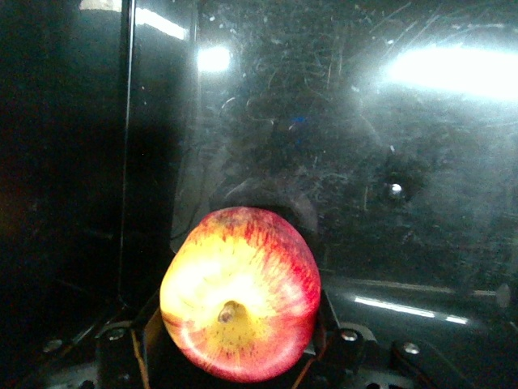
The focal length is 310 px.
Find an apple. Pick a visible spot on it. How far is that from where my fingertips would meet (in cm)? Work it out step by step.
Where the fingertips would meet: at (241, 316), depth ≈ 16.4 cm
Apple: at (239, 288), depth ≈ 11.9 cm
Forward = object depth - fingertip depth = 11.9 - 16.4 = -4.5 cm
Right of the fingertips ≈ 0.2 cm
Down from the fingertips ≈ -2.8 cm
Total distance = √(forward² + right² + down²) = √((-4.5)² + 0.2² + (-2.8)²) = 5.3 cm
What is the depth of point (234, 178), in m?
0.175
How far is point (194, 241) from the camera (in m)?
0.127
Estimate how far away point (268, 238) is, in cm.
12.7
